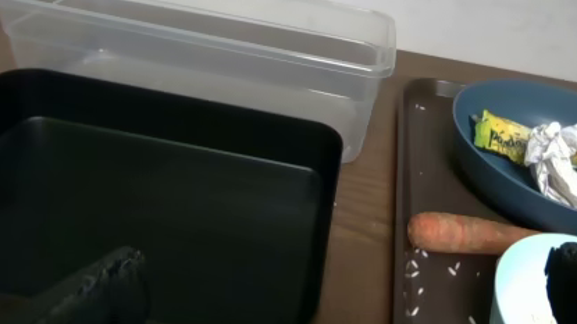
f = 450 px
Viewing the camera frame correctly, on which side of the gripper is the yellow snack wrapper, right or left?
Right.
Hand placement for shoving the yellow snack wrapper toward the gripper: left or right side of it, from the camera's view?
Right.
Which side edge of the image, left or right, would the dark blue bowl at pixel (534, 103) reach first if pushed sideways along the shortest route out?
Right.
